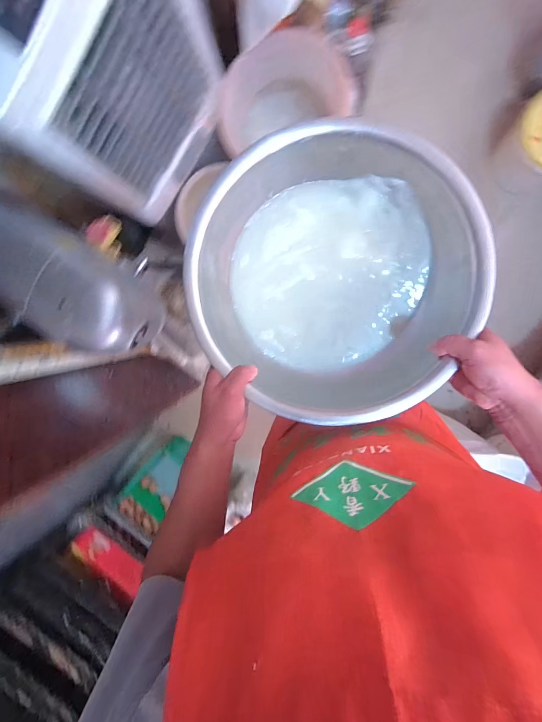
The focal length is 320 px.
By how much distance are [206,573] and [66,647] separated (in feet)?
3.328

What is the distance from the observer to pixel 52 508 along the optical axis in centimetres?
107.1

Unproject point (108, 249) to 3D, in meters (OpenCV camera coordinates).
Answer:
(-0.338, -0.232, 0.657)

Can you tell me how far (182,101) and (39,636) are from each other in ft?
4.765

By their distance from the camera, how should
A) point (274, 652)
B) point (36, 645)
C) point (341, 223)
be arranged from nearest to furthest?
point (274, 652) < point (341, 223) < point (36, 645)

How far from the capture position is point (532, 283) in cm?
133.4

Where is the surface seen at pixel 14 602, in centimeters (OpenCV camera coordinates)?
(-66.4, 62.5, 81.9)

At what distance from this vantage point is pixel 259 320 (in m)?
0.483

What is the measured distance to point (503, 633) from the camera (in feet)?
0.585

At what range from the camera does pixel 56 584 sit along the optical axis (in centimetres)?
90.4

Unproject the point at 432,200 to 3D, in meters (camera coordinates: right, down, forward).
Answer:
(0.204, -0.203, 0.400)

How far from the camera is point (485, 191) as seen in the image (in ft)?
4.153

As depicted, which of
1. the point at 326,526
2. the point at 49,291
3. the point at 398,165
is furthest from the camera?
the point at 49,291

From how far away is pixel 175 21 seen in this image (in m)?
0.660

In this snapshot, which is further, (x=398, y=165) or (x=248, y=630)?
(x=398, y=165)

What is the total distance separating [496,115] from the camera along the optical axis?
1140mm

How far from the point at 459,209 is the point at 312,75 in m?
0.836

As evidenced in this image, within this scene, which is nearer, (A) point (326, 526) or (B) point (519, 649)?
(B) point (519, 649)

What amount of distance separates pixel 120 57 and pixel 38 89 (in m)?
0.177

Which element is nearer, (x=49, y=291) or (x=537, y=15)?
(x=49, y=291)

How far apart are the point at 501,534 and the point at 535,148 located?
1.317 metres

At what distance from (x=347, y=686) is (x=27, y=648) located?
3.618 ft

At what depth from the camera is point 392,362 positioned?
0.429 m
